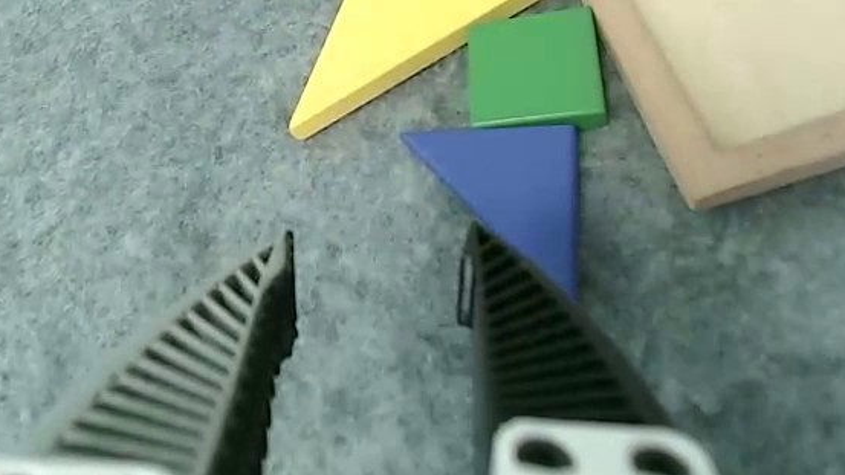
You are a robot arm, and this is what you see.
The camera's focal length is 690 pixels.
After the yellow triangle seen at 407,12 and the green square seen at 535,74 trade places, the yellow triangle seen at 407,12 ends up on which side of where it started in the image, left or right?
Right
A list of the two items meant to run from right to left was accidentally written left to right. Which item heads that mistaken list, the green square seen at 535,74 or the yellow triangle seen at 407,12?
The yellow triangle
